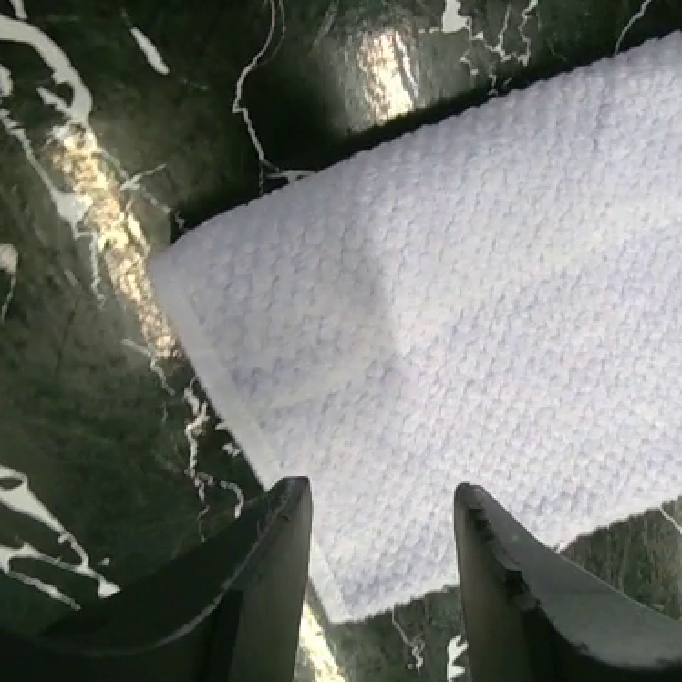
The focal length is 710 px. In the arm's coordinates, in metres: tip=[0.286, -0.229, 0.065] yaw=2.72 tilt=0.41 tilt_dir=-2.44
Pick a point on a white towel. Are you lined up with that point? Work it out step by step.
White towel: at (670, 267)
Going straight down, the gripper lands at: (354, 410)
Offset right in the picture ≈ 0.080 m
Offset up in the picture ≈ 0.036 m
Picture right, in the arm's axes = (cos(yaw), sin(yaw)) = (cos(2.72), sin(2.72)) = (-0.912, 0.409)
Picture up, in the arm's axes = (-sin(yaw), cos(yaw)) = (-0.409, -0.912)
Move = offset right × picture right + offset up × picture up = 0.080 × (-0.912, 0.409) + 0.036 × (-0.409, -0.912) = (-0.088, 0.000) m
Target = tip + move = (0.286, -0.229) + (-0.088, 0.000) = (0.198, -0.229) m
Distance to move = √((-0.088)² + 0.000²) = 0.088 m
Lined up (within 0.02 m)? 0.088 ≥ 0.02, so no
